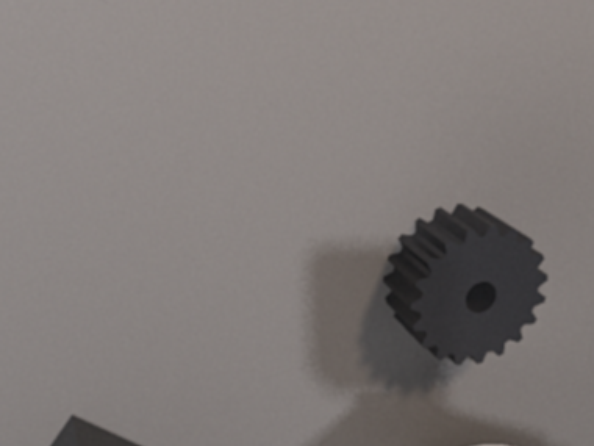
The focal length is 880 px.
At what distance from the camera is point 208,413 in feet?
0.928

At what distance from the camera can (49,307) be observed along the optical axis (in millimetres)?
252

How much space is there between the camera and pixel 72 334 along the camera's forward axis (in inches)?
10.14

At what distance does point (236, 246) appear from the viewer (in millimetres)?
266

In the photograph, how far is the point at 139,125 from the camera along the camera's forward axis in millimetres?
243

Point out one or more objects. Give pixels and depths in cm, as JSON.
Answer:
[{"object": "gear", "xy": [446, 279], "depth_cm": 27.0}]

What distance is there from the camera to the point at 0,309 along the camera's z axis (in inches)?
9.75

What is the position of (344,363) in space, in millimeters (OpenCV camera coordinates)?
(16, 46, 293)

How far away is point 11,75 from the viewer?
227 millimetres

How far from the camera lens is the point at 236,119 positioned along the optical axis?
252 mm
